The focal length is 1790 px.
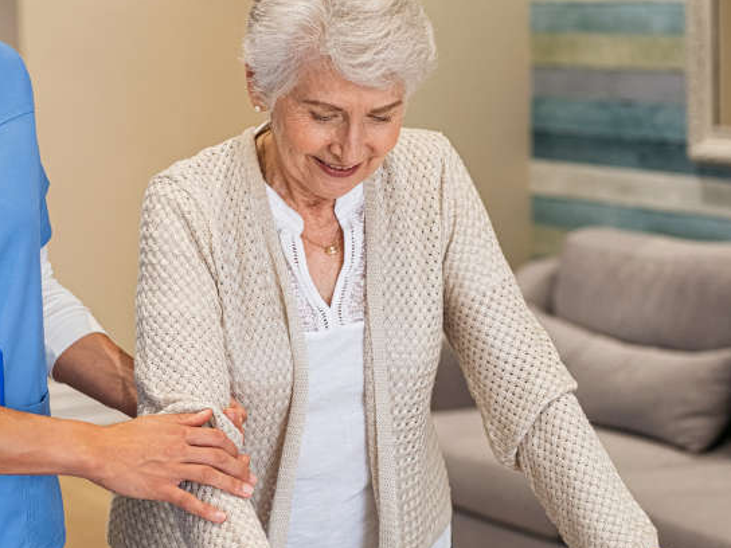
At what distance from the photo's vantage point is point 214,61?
6594 millimetres

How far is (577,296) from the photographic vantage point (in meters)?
4.71

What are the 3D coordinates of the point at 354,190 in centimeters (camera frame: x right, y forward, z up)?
(-1, 188, 9)

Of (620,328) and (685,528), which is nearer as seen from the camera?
(685,528)

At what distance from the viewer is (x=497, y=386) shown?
1879 mm

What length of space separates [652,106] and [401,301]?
3.35 meters

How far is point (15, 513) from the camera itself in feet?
5.81

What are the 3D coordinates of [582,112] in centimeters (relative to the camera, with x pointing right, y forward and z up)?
(64, 537, 48)

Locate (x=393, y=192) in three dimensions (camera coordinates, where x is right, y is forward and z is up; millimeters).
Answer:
(29, 1888, 85)

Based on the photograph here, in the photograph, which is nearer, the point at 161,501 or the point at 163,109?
the point at 161,501

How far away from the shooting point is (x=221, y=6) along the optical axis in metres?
6.56

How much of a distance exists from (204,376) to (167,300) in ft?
0.29

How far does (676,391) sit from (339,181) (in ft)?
8.22

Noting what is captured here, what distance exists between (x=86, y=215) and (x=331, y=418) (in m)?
4.63

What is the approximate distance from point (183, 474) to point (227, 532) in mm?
73

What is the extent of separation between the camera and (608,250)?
4.68 meters

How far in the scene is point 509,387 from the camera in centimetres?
187

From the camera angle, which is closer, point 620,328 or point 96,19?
point 620,328

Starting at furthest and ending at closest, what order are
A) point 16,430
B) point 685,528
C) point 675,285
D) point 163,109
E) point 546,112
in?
point 163,109 → point 546,112 → point 675,285 → point 685,528 → point 16,430

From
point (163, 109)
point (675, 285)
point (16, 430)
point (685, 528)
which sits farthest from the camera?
point (163, 109)

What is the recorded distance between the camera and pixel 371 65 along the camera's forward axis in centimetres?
172

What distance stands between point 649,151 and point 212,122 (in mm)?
2041

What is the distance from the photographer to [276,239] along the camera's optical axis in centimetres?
183
